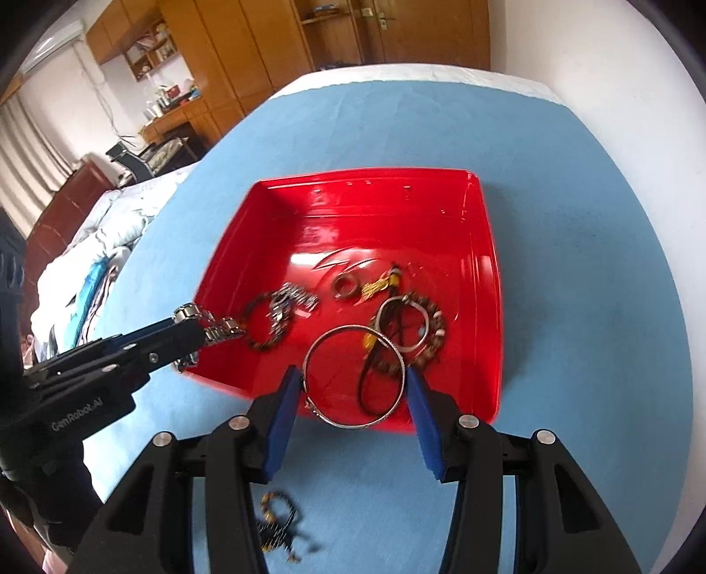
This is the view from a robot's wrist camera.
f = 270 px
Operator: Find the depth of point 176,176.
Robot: 43.2 inches
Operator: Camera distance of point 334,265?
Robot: 11.1 inches
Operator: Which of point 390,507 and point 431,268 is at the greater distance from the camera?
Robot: Point 431,268
